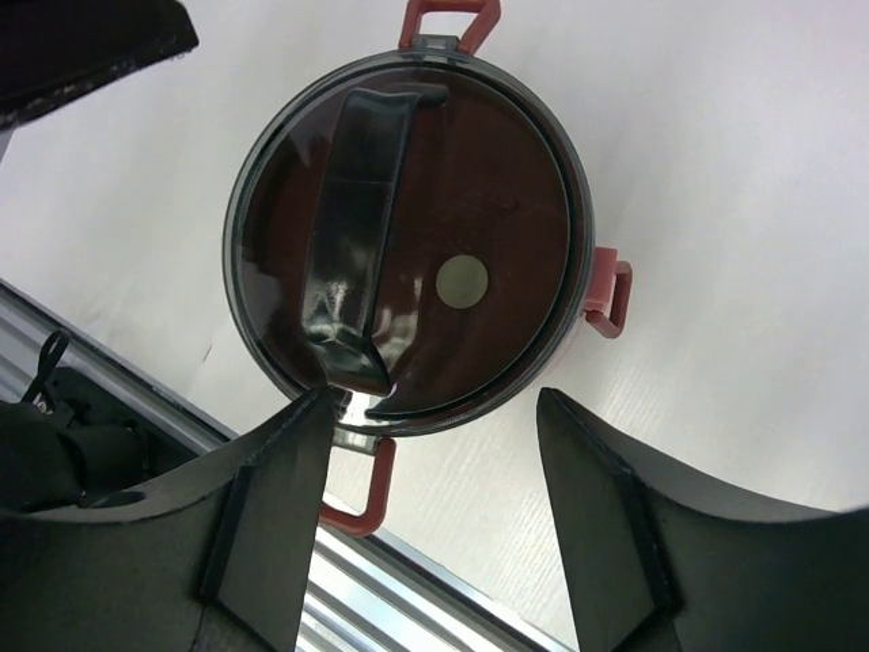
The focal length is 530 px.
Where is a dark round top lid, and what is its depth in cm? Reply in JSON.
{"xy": [409, 237], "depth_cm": 19.6}
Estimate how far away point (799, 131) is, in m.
0.323
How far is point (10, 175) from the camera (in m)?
0.483
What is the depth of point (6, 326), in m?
0.476
